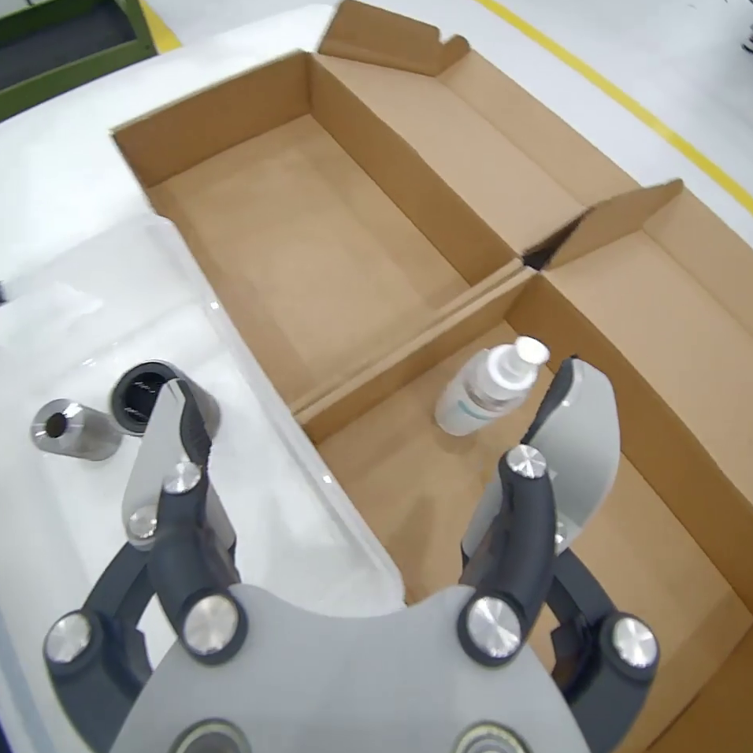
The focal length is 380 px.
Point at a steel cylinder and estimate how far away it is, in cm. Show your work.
Position in the image: (71, 429)
Edges: (68, 456), (86, 406)
Apparent span = √((86 − 68)² + (456 − 406)²) = 53 px
Real span ≈ 3.8 cm
Depth = focal length × real span ÷ apparent span = 380 × 3.8 ÷ 53 = 27.2 cm
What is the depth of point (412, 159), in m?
0.327
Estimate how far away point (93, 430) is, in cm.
26.5
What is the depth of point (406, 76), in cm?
43.4
